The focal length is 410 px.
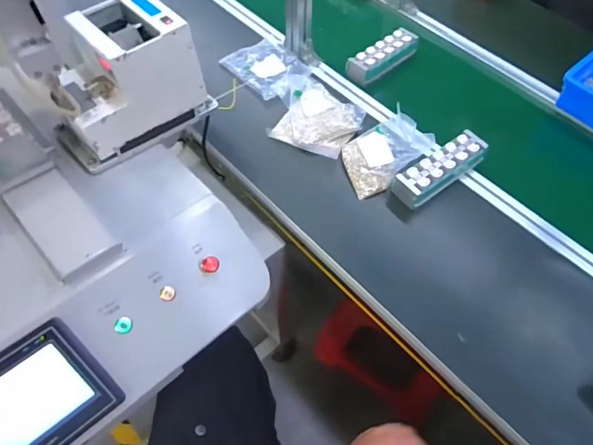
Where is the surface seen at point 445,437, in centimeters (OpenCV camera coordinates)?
(36.5, 52.6, 96.4)

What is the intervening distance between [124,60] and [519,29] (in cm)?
112.2

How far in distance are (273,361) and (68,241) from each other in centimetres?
90.4

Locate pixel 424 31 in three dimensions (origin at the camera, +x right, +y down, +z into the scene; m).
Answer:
(0.346, -0.513, 1.098)

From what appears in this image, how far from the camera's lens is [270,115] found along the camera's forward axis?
2.906ft

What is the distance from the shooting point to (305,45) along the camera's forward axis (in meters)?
0.95

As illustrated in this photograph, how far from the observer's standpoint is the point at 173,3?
146.5cm

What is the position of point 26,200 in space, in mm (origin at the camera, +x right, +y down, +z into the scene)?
(-386, -31, 629)

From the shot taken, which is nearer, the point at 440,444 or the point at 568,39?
the point at 440,444

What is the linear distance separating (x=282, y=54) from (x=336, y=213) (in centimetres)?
38.1

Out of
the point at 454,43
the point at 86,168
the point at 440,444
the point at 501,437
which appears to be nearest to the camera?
the point at 501,437

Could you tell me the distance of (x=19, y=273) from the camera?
0.58 m

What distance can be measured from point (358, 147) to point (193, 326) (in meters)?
0.43

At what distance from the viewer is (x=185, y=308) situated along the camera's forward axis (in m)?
0.64

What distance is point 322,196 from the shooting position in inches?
36.18

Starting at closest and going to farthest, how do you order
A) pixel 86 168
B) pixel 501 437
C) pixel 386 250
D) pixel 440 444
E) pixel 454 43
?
pixel 501 437, pixel 86 168, pixel 386 250, pixel 440 444, pixel 454 43

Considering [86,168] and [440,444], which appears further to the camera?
[440,444]

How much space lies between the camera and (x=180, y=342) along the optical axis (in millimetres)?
631

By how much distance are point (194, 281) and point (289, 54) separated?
0.58 meters

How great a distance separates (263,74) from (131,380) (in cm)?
66.5

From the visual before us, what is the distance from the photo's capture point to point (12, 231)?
627 mm

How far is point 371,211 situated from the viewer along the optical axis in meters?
0.87

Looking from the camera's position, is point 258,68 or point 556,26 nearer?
point 258,68
